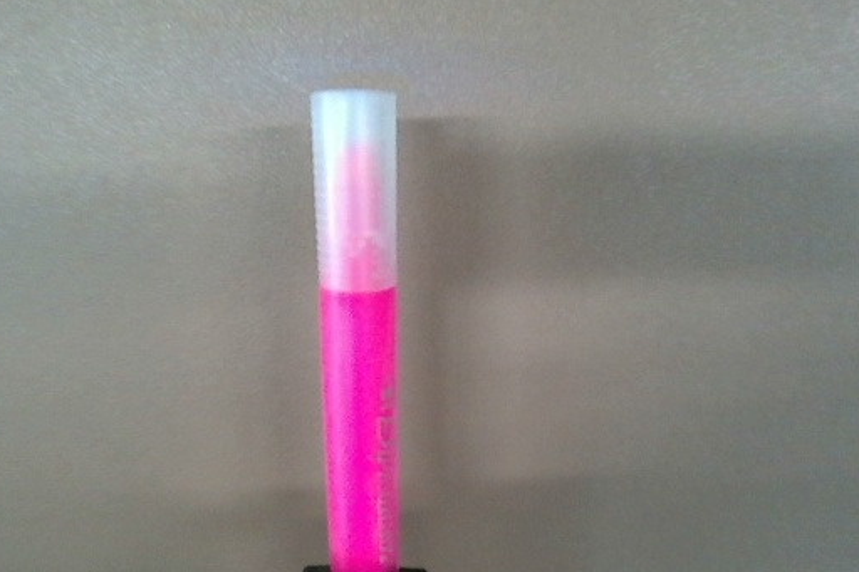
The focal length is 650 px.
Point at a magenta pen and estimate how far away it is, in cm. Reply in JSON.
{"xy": [353, 123], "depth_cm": 11.0}
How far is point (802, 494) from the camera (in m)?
0.17
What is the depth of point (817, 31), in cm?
13.7
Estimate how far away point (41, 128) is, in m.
0.15
